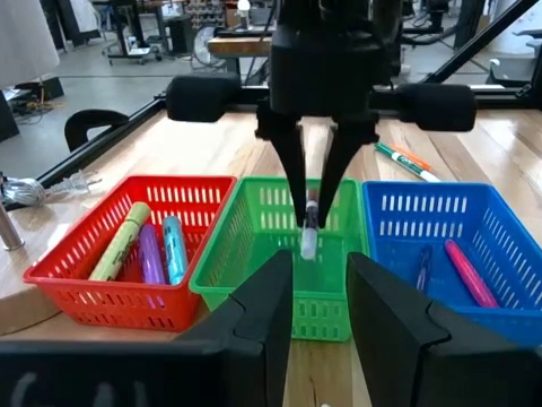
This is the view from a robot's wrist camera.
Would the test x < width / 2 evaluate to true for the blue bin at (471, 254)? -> no
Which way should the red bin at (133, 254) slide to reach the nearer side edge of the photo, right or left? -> left
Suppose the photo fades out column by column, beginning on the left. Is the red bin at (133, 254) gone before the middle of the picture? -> yes
